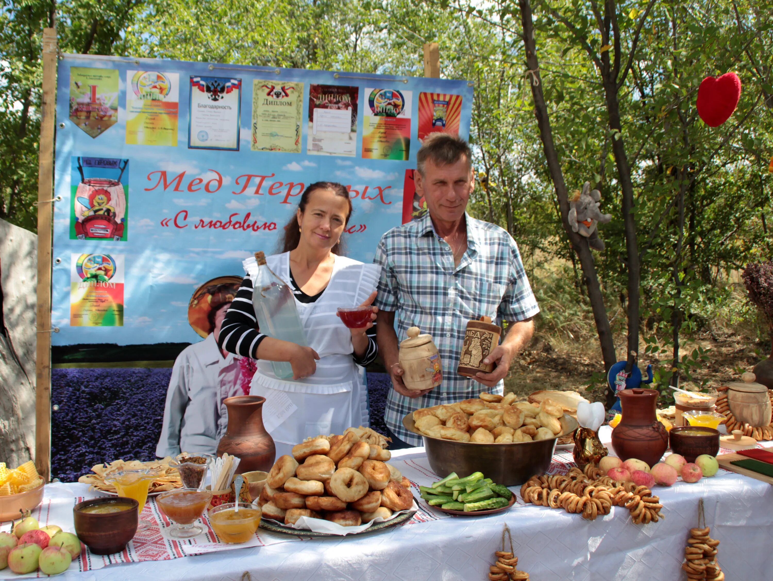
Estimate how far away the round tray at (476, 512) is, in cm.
166.7
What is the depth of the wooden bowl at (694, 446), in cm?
211.5
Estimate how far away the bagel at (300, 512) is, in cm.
153.3
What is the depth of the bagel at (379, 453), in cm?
169.1
